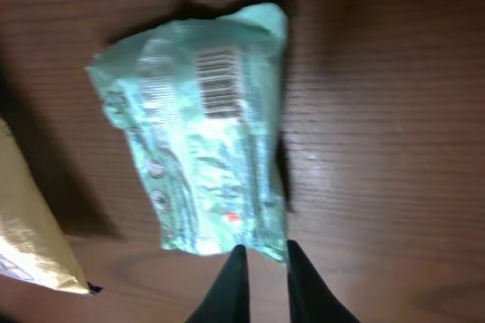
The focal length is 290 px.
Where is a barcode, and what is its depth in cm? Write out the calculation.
Position in the image: (217, 67)
Edges: (216, 50), (221, 118)
Span in pixels = √((221 − 216)² + (118 − 50)²) = 68 px
Physical span ≈ 2.3 cm
Distance from the camera = focal length × physical span / span in pixels = 290 × 2.3 / 68 = 9.8 cm
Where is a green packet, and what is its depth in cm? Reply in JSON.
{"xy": [185, 79], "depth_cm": 10.2}
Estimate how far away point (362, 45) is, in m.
0.110
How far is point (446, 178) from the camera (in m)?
0.136
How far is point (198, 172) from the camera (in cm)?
11.9
